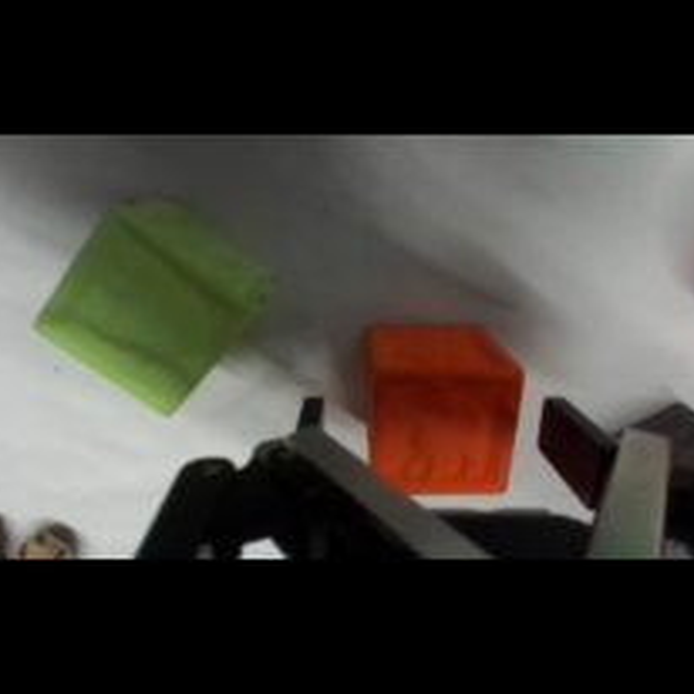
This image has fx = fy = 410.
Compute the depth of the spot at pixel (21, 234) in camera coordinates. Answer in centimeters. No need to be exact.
Around 18 centimeters
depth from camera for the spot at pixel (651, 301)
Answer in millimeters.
Around 185 millimeters
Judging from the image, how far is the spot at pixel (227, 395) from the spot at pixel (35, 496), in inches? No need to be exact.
Around 5 inches
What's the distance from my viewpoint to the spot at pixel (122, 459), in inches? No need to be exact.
Around 8 inches
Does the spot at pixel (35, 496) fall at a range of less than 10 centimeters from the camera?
No
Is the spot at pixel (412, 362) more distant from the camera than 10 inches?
No
